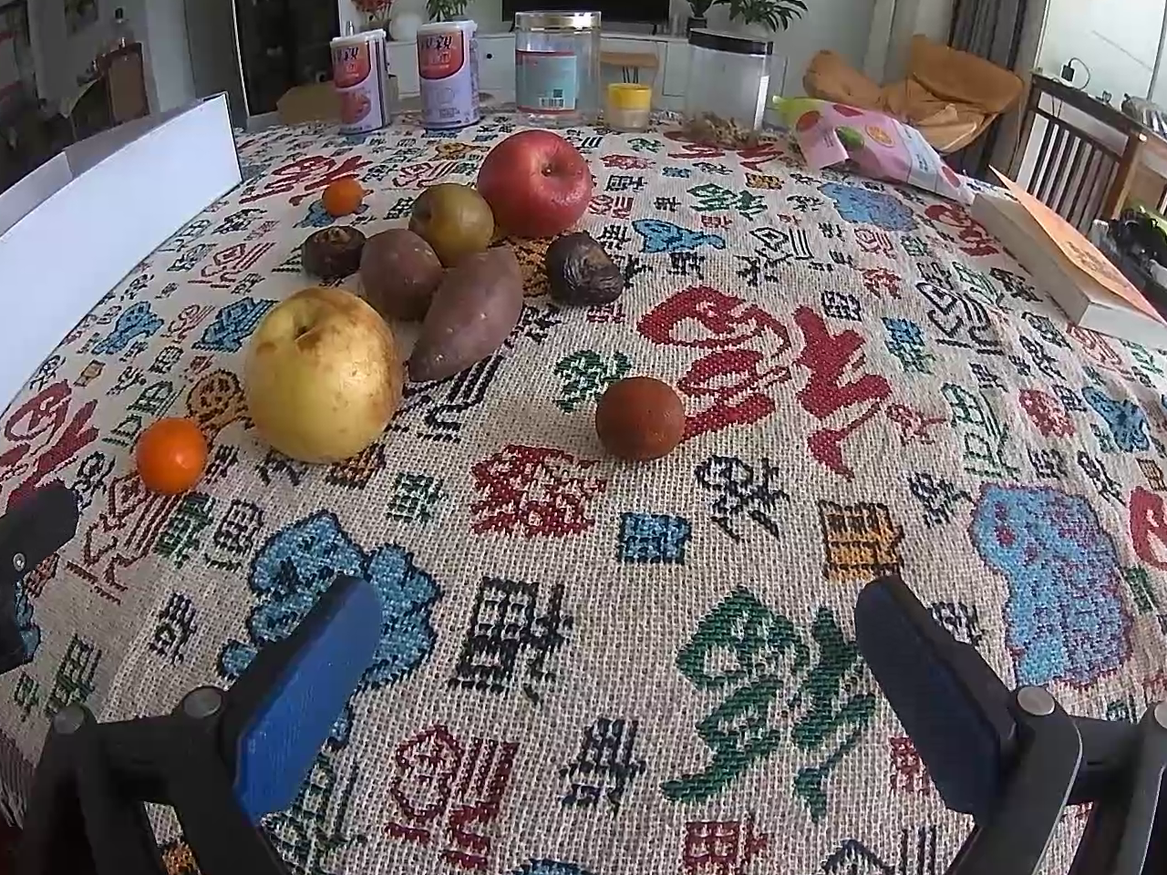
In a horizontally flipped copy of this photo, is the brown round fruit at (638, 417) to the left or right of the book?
Right.
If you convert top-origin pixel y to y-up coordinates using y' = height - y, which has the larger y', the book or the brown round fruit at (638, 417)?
The book.
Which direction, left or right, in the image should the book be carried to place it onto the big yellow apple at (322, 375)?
Left.
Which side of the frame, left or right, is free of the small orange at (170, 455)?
Right.
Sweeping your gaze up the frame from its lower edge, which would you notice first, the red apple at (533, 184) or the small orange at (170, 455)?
The small orange.
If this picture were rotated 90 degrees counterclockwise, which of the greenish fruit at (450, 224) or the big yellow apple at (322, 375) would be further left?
The greenish fruit.
